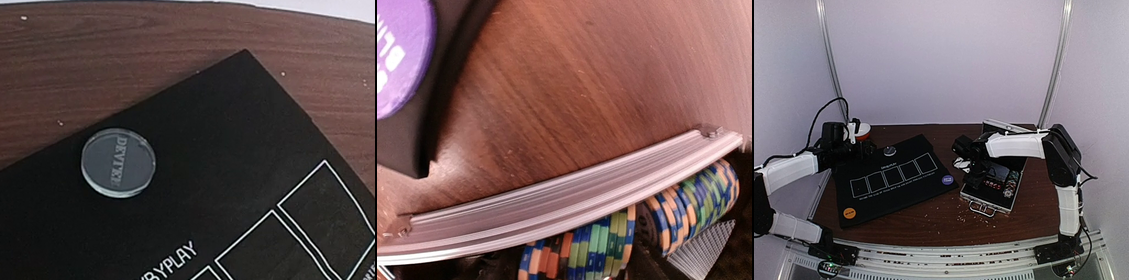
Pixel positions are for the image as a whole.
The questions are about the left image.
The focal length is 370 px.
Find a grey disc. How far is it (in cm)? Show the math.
Position in the image: (118, 162)
Edges: (81, 162), (155, 162)
Apparent size = 155 − 81 = 74 px
Real size ≈ 6.0 cm
Depth = focal length × real size / apparent size = 370 × 6.0 / 74 = 30.0 cm
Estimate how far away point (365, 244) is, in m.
0.298
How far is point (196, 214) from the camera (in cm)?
28.8
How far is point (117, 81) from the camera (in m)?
0.354
